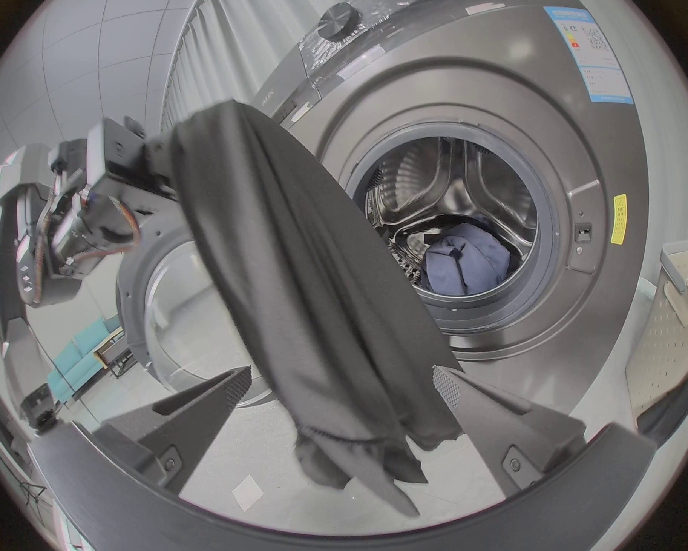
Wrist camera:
Taking the spot at <350, 179> as the reference, the spot at <509, 180> is farther away by seven centimetres.
The spot at <484, 349> appears at a camera distance of twenty-nine centimetres.
Seen from the camera, the spot at <438, 251> lies at a depth of forty-five centimetres.
From the camera's viewpoint, the farther of the spot at <474, 234> and the spot at <479, 373> is the spot at <474, 234>.
The spot at <350, 179> lies at a distance from the spot at <479, 373> of about forty-two centimetres.
From where the picture was taken, the spot at <412, 114> is about nineteen centimetres away.
